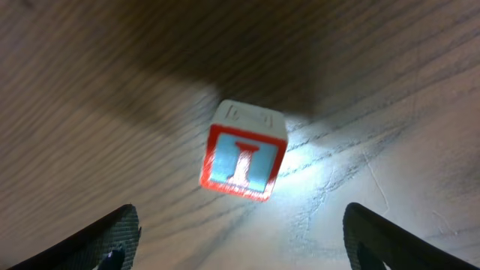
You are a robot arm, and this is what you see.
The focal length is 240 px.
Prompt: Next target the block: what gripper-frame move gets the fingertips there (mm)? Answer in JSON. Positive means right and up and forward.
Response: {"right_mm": 4, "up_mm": 32, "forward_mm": 7}

